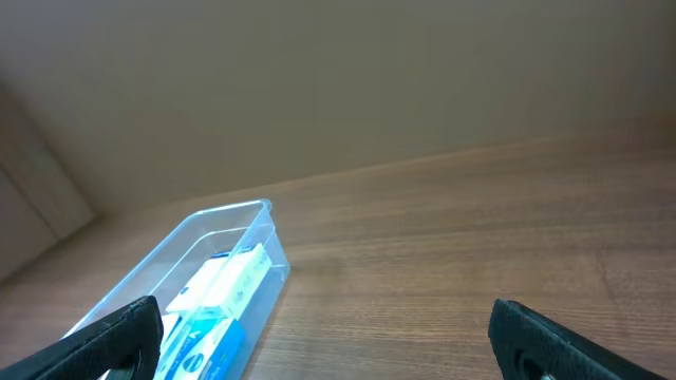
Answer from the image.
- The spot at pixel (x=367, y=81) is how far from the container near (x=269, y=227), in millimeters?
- Roughly 311 millimetres
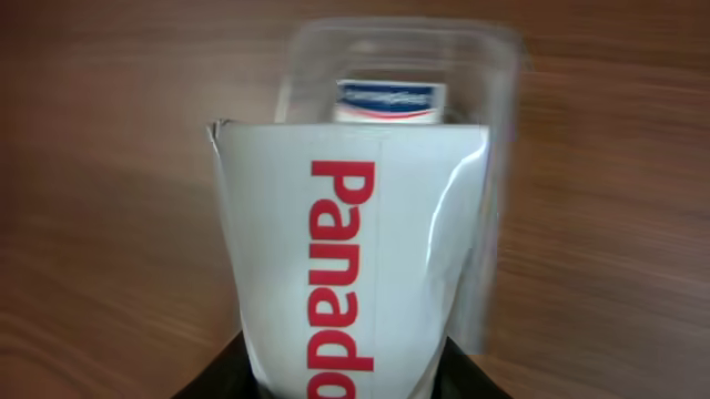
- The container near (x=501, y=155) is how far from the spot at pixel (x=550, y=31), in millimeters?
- Roughly 105 millimetres
